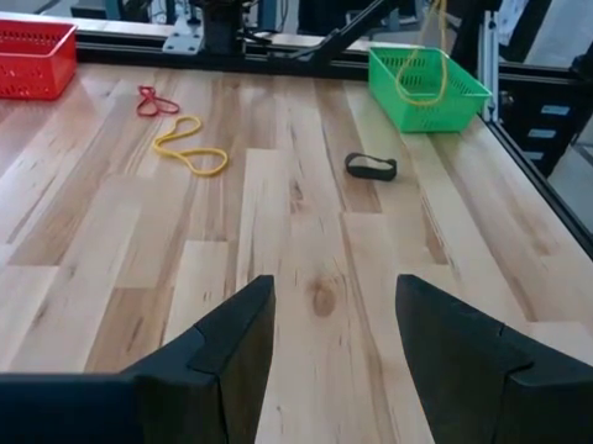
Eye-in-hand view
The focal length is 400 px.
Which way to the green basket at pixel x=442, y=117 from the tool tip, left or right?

right

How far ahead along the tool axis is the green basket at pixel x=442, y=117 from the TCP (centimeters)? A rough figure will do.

40

